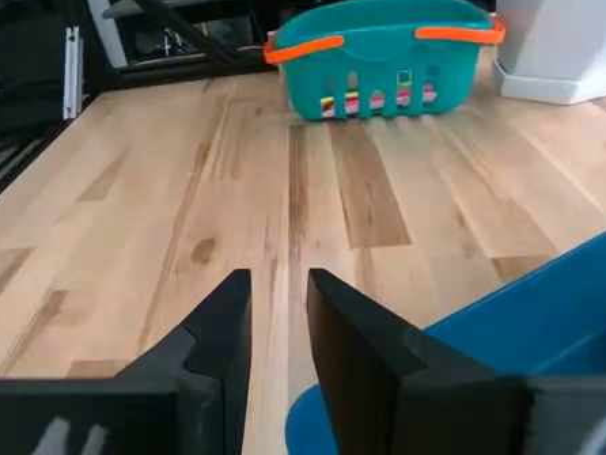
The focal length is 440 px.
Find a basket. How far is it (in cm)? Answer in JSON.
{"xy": [383, 60], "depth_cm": 44.8}
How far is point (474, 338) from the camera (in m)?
0.184
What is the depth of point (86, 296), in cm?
32.0
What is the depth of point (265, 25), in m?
1.085
